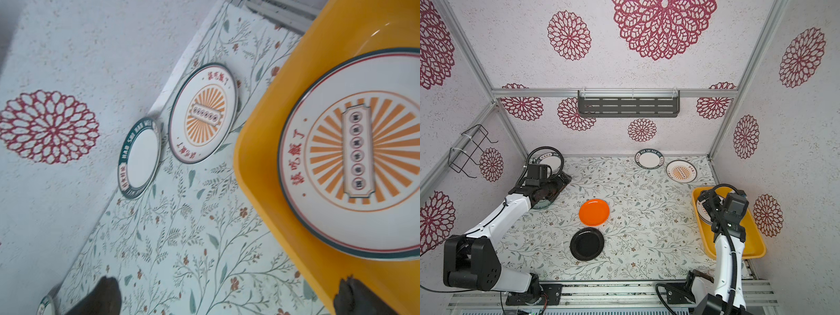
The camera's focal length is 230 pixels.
fingertip plane to the sunburst plate near [393, 154]: 0.124 m.
the sunburst plate near [393, 154] side relative to gripper (left/right): Right.
